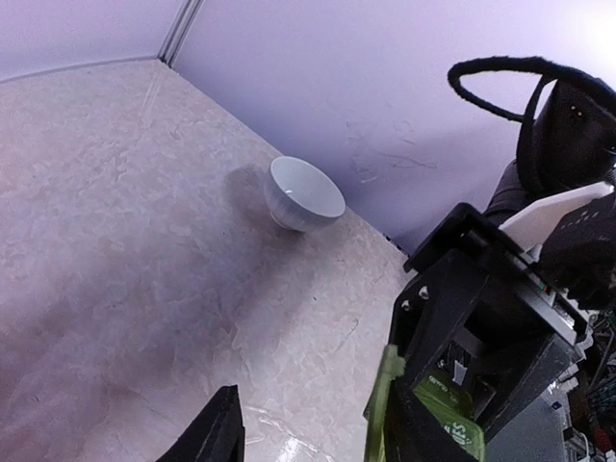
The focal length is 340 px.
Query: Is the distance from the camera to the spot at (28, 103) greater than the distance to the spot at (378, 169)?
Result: No.
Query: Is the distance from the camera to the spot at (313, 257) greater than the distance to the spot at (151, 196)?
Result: Yes.
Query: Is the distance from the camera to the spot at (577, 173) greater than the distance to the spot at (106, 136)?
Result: No.
